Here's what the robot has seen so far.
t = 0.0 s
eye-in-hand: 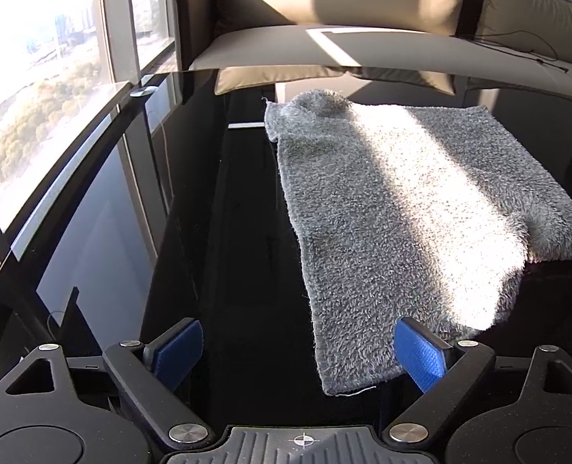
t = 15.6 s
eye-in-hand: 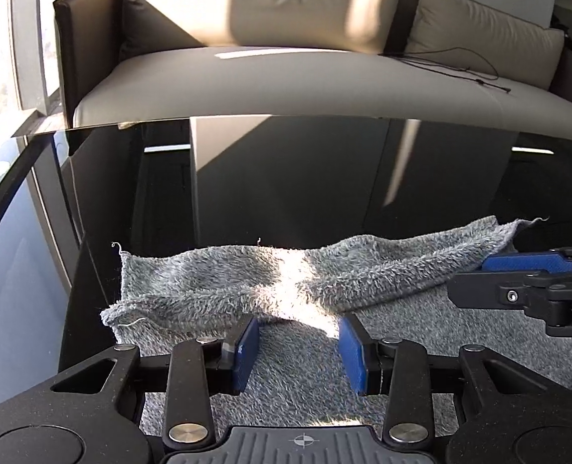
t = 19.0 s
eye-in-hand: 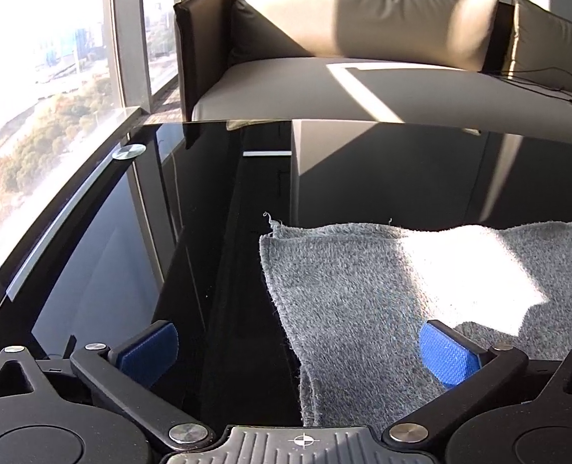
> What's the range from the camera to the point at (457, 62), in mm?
1116 millimetres.
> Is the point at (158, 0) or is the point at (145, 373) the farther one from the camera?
The point at (158, 0).
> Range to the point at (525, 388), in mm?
77 millimetres.
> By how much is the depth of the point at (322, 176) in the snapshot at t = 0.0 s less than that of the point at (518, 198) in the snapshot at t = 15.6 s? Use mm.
68 millimetres.
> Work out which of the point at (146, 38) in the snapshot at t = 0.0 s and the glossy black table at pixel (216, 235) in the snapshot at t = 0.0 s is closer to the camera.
The glossy black table at pixel (216, 235) in the snapshot at t = 0.0 s.
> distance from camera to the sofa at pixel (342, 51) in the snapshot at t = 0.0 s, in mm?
797 millimetres.
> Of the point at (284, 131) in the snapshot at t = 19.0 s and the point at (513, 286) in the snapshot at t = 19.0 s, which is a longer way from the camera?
The point at (284, 131) in the snapshot at t = 19.0 s.
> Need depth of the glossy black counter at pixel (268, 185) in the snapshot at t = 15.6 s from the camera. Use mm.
293 millimetres.
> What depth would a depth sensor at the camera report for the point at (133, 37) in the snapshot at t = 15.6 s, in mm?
987 millimetres.
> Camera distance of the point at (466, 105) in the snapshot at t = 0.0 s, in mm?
409 millimetres.
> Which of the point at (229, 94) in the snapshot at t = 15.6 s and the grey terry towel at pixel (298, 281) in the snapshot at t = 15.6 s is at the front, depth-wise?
The grey terry towel at pixel (298, 281) in the snapshot at t = 15.6 s.
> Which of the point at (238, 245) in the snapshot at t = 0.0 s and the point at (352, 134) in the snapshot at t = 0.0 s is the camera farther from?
The point at (352, 134) in the snapshot at t = 0.0 s.
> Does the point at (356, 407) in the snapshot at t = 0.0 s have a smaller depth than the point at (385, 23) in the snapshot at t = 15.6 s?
Yes.
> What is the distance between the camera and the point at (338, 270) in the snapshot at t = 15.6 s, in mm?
202 millimetres.
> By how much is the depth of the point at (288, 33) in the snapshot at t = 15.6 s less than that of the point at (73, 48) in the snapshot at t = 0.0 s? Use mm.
440 millimetres.
